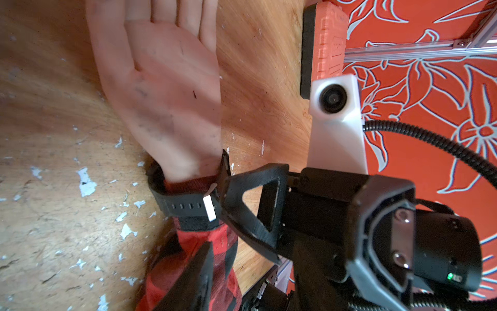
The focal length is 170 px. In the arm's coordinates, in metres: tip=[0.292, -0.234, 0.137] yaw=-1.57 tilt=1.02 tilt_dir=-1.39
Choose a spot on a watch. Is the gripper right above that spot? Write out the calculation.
Watch: at (185, 207)
Where the gripper would land: (168, 204)
Gap right in the image: about 0.007 m
Gap up in the image: about -0.002 m
Image right, in the arm's axes = (cos(yaw), sin(yaw)) = (cos(-1.57), sin(-1.57)) = (0.001, -1.000)
Image up, in the arm's axes = (-sin(yaw), cos(yaw)) = (1.000, 0.001)
Move = gap right * image right + gap up * image up = 0.007 * (0.001, -1.000) + (-0.002) * (1.000, 0.001) = (-0.002, -0.007) m
New position = tip + move = (0.292, -0.234) + (-0.002, -0.007) = (0.290, -0.241) m
Distance to move = sqrt((-0.002)^2 + (-0.007)^2) = 0.007 m
Lined up (within 0.02 m)? 0.007 < 0.02, so yes
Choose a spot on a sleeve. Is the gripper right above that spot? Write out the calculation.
Sleeve: at (188, 239)
Where the gripper would land: (168, 204)
Gap right in the image: about 0.011 m
Gap up in the image: about -0.039 m
Image right, in the arm's axes = (cos(yaw), sin(yaw)) = (cos(-1.57), sin(-1.57)) = (0.001, -1.000)
Image up, in the arm's axes = (-sin(yaw), cos(yaw)) = (1.000, 0.001)
Move = gap right * image right + gap up * image up = 0.011 * (0.001, -1.000) + (-0.039) * (1.000, 0.001) = (-0.039, -0.011) m
New position = tip + move = (0.292, -0.234) + (-0.039, -0.011) = (0.253, -0.245) m
Distance to move = sqrt((-0.039)^2 + (-0.011)^2) = 0.041 m
Lined up (within 0.02 m)? 0.041 >= 0.02, so no
